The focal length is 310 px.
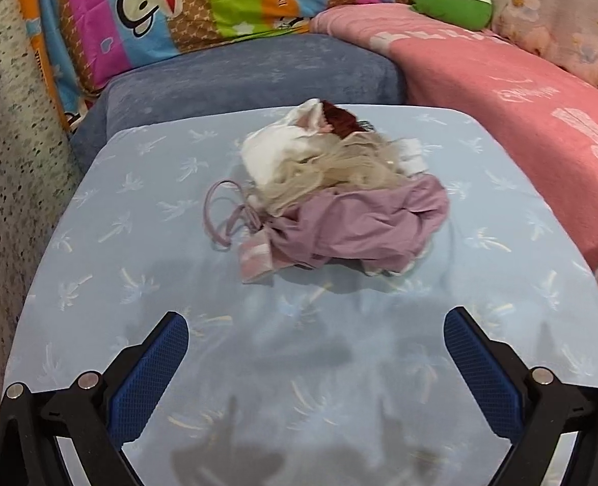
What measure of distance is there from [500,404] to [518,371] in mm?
11

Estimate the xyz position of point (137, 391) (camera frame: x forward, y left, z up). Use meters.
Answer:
(0.075, 0.047, -0.044)

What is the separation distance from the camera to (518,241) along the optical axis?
0.967 feet

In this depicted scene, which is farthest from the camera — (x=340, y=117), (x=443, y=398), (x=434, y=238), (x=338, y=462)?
(x=434, y=238)

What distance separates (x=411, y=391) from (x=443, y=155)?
326 mm

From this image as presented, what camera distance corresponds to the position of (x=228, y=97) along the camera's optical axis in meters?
0.566

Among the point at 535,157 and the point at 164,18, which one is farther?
the point at 164,18

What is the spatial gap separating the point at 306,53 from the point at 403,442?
86.2 cm

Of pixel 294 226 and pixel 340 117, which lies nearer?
pixel 294 226

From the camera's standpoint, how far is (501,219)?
317mm

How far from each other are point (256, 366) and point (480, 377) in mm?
184

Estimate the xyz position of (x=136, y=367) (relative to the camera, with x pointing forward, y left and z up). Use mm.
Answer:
(78, 48, -37)

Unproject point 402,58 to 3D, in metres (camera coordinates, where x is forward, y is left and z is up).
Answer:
(0.653, -0.254, 0.457)

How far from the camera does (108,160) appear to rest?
434 millimetres

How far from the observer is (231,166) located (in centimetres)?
39.3

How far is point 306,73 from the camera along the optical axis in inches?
25.32

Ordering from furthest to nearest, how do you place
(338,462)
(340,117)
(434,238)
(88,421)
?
(434,238) → (340,117) → (338,462) → (88,421)

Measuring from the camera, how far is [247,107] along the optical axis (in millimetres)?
581

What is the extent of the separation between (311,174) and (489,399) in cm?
21.7

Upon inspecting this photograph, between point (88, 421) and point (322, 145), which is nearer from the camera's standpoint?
point (88, 421)

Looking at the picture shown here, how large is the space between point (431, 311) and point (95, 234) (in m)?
0.380

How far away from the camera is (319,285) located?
0.909 ft

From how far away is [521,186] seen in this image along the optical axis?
0.355m
